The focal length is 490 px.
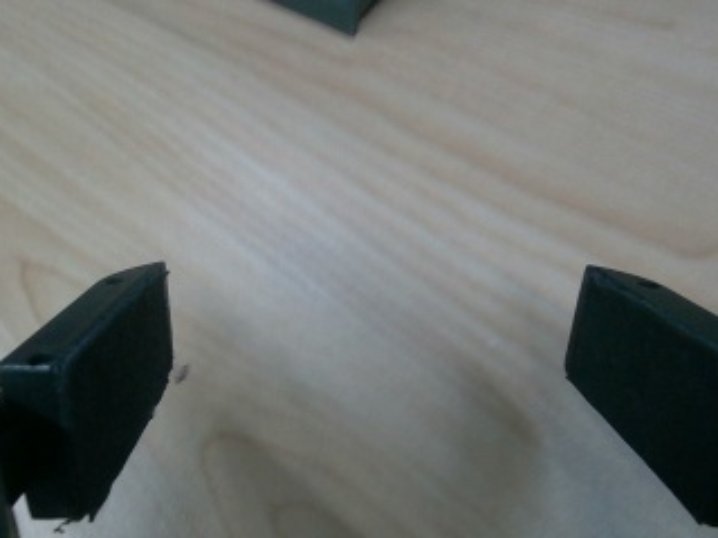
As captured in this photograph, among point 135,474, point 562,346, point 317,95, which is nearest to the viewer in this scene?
point 135,474

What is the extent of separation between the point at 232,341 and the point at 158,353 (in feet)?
0.136

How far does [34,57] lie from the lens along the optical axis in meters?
0.182

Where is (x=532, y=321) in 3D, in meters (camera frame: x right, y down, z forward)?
(0.044, 0.014, 0.129)

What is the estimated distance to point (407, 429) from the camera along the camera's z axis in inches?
4.43

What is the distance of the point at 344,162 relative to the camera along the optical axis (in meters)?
0.156

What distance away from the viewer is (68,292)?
12.7cm

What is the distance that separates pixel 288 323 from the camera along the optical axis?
12.5 cm

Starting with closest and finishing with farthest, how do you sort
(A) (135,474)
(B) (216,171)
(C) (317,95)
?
1. (A) (135,474)
2. (B) (216,171)
3. (C) (317,95)

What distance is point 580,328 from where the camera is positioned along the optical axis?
0.090m

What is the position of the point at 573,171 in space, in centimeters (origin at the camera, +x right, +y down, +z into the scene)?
(6.6, -3.0, 15.7)

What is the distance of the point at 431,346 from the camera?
0.124m

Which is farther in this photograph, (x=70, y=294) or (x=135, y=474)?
(x=70, y=294)

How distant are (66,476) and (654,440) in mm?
82

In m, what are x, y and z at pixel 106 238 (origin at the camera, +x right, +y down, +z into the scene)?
(-0.074, -0.009, 0.137)

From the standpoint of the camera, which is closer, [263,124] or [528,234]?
[528,234]

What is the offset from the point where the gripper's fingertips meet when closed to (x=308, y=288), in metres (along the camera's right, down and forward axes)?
(-0.013, -0.001, 0.018)

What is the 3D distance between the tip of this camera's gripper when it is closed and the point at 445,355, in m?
0.028

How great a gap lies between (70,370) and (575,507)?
0.102m

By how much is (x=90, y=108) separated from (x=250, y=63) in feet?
0.198

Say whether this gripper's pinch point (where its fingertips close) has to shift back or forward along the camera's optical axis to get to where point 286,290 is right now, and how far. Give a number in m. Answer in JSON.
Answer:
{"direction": "forward", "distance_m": 0.018}

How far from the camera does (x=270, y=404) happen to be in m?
0.114

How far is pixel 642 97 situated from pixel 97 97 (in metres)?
0.194

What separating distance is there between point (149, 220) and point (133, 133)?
0.040 meters

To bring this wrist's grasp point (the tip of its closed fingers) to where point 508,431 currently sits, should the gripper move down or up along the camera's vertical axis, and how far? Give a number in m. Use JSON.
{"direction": "down", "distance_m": 0.030}

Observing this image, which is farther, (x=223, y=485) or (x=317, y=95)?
(x=317, y=95)

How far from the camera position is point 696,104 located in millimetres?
176
